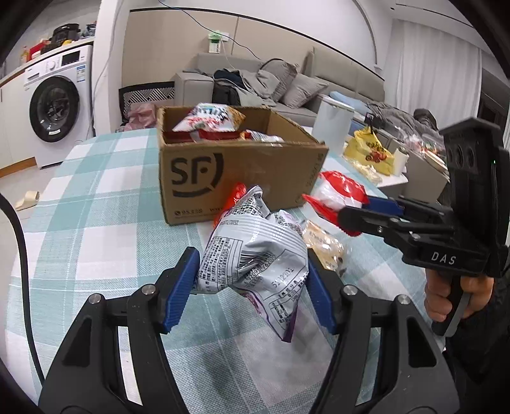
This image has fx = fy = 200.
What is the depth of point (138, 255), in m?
0.228
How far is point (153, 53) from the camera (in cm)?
178.5
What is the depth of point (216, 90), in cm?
133.7
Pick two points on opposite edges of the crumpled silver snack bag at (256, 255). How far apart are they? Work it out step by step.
Actual span ≈ 5.7 cm
Endpoints: (211, 232), (305, 281)
Apparent span = √((305 − 211)² + (281 − 232)²) = 106 px
